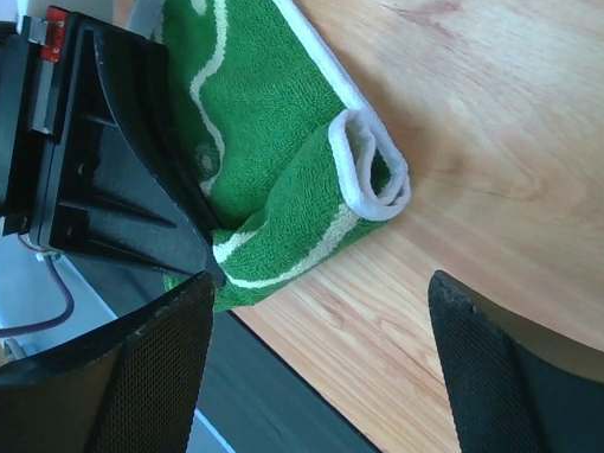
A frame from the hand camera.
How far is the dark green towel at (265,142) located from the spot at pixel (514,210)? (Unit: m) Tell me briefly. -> Looks like 0.105 meters.
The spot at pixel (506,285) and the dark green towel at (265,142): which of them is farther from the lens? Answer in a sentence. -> The dark green towel at (265,142) is further.
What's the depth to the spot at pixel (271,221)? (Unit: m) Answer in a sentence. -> Its depth is about 0.182 meters.
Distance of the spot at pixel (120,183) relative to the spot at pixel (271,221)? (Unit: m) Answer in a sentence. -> I'd say 0.076 meters.
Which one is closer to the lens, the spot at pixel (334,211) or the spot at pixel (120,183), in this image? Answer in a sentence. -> The spot at pixel (334,211) is closest.
